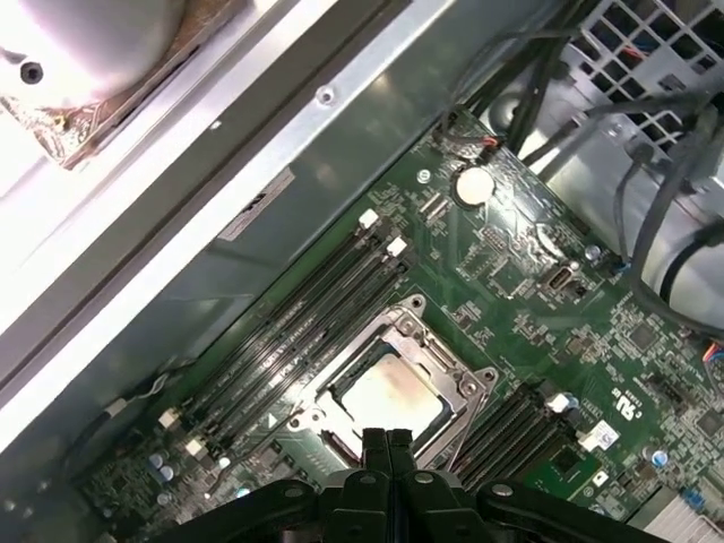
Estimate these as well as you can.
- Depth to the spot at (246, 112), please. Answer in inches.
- 3.9 in
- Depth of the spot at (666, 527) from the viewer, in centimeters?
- 23.0 cm
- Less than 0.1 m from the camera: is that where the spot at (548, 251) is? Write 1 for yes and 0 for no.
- 0
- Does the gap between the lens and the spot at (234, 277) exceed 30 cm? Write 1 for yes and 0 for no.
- 0
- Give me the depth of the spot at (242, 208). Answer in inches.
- 4.0 in
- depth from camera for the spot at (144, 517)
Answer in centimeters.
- 24.6 cm
